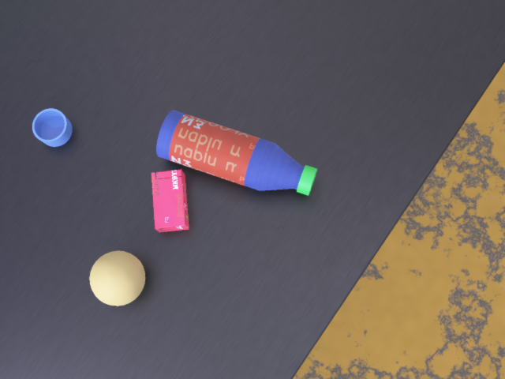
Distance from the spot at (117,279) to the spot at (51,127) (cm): 21
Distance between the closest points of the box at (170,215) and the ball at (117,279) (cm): 4
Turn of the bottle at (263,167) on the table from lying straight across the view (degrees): 20
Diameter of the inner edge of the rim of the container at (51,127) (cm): 3
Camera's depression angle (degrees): 77
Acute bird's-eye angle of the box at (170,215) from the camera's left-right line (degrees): 84
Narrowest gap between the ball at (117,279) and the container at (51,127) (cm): 15
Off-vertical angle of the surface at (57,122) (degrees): 90
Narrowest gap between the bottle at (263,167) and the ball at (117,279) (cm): 11
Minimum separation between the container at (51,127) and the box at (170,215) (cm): 11
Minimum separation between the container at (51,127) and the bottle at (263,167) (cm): 11
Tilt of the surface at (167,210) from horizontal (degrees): 0
